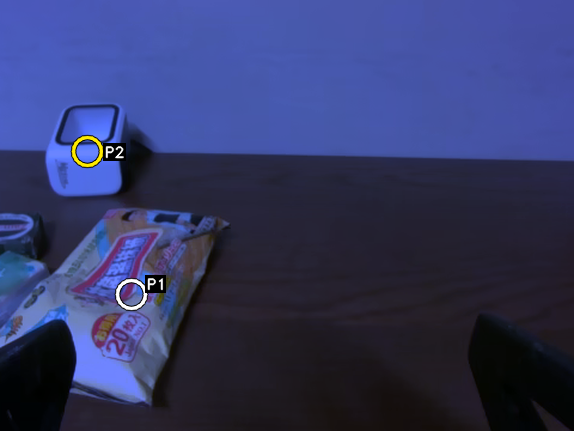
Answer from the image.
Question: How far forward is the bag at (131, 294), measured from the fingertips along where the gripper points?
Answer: 16.5 centimeters

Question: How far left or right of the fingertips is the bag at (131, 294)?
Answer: Left 10.0 centimeters

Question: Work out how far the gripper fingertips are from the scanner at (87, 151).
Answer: 43.6 centimeters

